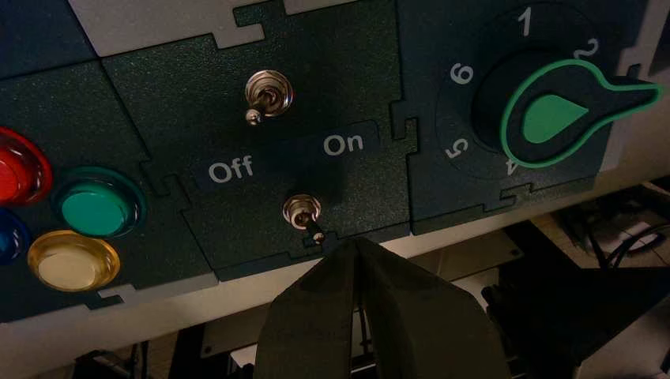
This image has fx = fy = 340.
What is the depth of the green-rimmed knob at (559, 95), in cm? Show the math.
Actual span ≈ 4.1 cm
Edge pixels: (532, 51), (587, 140)
Span in the image = √((587 − 532)² + (140 − 51)²) = 105 px
Distance = focal length × actual span / span in the image = 340 × 4.1 / 105 = 13.3 cm
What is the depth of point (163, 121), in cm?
12.4
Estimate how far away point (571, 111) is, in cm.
12.5
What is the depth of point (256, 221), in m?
0.154
